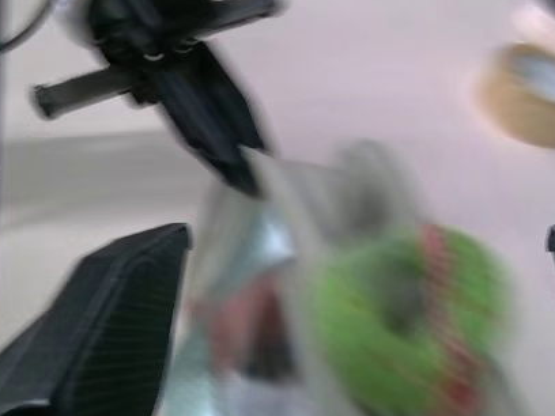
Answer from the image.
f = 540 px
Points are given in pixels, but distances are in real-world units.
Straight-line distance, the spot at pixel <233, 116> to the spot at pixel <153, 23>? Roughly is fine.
~2in.
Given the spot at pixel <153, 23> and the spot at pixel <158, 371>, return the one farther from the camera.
The spot at pixel <153, 23>.
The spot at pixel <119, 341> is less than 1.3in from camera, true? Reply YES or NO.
NO.
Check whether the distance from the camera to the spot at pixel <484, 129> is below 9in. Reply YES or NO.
NO.
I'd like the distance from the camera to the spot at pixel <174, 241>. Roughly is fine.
~4in.
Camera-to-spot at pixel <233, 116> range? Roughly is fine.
~9in.
